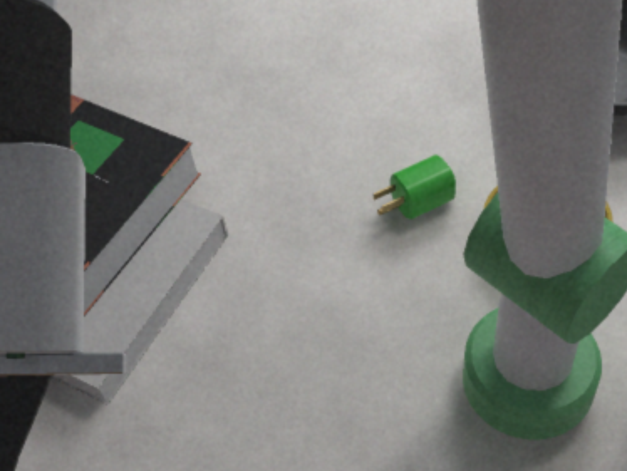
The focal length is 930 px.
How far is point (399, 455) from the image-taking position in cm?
56.4

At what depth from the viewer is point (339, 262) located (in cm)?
65.4

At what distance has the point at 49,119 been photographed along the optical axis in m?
0.264

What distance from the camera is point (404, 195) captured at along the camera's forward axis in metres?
0.650

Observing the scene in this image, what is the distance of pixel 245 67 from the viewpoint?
782 millimetres

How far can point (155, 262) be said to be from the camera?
0.639 m

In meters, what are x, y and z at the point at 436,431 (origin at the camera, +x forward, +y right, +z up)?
(0.571, 0.076, -0.120)

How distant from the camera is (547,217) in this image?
1.300 feet

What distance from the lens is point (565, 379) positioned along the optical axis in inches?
21.51

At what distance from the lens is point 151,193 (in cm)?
63.7
